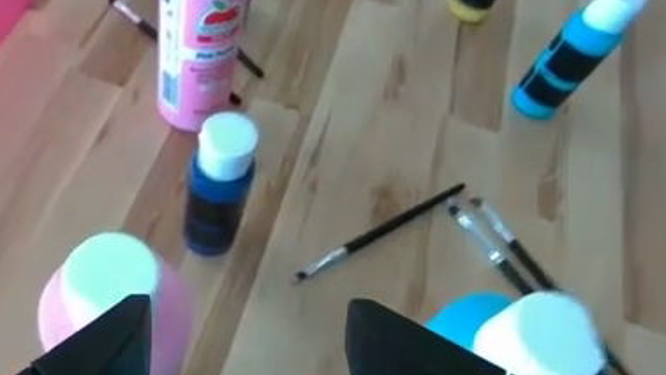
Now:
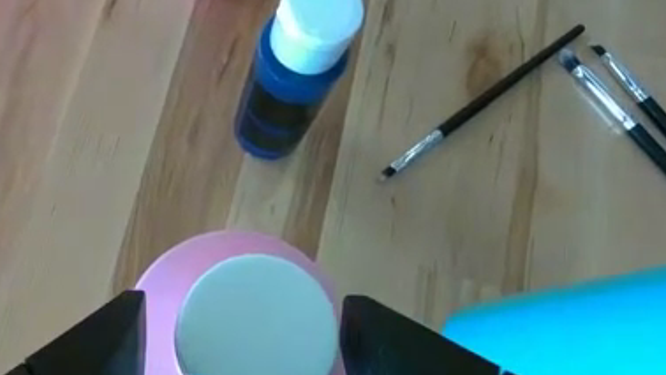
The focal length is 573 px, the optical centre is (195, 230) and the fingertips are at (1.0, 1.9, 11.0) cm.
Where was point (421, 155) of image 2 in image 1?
[329, 266]
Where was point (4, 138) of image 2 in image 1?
[4, 220]
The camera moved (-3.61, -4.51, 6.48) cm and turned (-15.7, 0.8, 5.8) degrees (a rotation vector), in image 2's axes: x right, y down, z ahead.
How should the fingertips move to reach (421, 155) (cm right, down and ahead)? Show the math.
Match in image 1: (329, 266)
Lens distortion: small
Corrected for the turn = (329, 266) rotated by (15.7, -0.8, -5.8) degrees = (319, 94)
Shift in x = 319 - 421 = -102 px
Pixels from centre = 319 - 195 = 124 px
Depth = (focal length * move right - pixels from centre * move ahead) / shift = (573 * (-3.61) - 124 * 6.48) / (-102) = (-2068.53 - 803.52) / (-102) = -2872.05 / (-102) = 28.2 cm
Right of the camera = (x - centre x) * depth / focal length = (421 - 195) * 28.2 / 573 = 11.1 cm
Down from the camera = (y - centre y) * depth / focal length = (155 - 230) * 28.2 / 573 = -3.7 cm
Offset = (right, down, depth) - fingertips = (11.1, -3.7, 28.2) - (1.0, 1.9, 11.0) = (10.1, -5.6, 17.2) cm
Would the fingertips close on that exact spot? no
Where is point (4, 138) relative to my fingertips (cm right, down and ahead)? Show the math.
Match in image 1: (4, 220)
Lens distortion: small
Corrected for the turn = (4, 220) rotated by (15.7, -0.8, -5.8) degrees = (-21, 79)
Shift in y = 79 - 138 = -59 px
Pixels from centre = 79 - 230 = -151 px
Depth = (focal length * move down - pixels from centre * move ahead) / shift = (573 * (-4.51) - (-151) * 6.48) / (-59) = (-2584.23 - (-978.48)) / (-59) = -1605.75 / (-59) = 27.2 cm
Right of the camera = (x - centre x) * depth / focal length = (4 - 195) * 27.2 / 573 = -9.1 cm
Down from the camera = (y - centre y) * depth / focal length = (138 - 230) * 27.2 / 573 = -4.4 cm
Offset = (right, down, depth) - fingertips = (-9.1, -4.4, 27.2) - (1.0, 1.9, 11.0) = (-10.1, -6.3, 16.2) cm
Would the fingertips close on that exact spot? no
